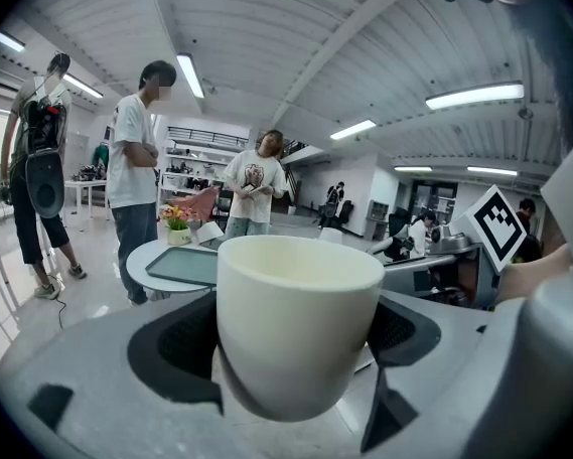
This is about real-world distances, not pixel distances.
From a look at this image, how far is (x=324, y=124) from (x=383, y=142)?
1667mm

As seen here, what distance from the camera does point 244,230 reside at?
4.700 feet

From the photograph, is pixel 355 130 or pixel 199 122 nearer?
pixel 355 130

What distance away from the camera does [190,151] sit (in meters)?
3.35

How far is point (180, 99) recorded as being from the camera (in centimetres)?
234.4

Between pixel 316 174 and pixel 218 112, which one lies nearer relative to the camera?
pixel 218 112

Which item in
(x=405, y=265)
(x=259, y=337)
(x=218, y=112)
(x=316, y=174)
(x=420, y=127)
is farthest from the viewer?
(x=316, y=174)

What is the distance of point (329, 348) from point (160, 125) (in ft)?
18.67

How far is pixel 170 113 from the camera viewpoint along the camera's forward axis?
287.3cm

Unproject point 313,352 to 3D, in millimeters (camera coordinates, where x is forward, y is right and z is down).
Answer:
(80, 16, 77)

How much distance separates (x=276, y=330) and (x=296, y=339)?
1.3 cm

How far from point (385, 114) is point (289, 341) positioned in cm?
353.5

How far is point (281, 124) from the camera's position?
143.44 inches

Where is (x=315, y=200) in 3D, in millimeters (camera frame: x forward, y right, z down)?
(6005, 1181, -1158)

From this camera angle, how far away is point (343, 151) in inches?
180.90

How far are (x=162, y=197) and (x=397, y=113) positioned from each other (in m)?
5.46

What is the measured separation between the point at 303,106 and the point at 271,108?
0.81 meters

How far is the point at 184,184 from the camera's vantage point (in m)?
3.51

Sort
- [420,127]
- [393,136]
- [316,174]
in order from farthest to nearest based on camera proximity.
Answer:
[316,174] > [393,136] > [420,127]

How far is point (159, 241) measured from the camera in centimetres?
66.7

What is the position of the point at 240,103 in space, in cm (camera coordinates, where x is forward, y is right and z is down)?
(277.9, -109.5, -289.1)

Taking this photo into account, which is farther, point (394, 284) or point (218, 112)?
point (218, 112)

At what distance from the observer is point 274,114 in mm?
3172
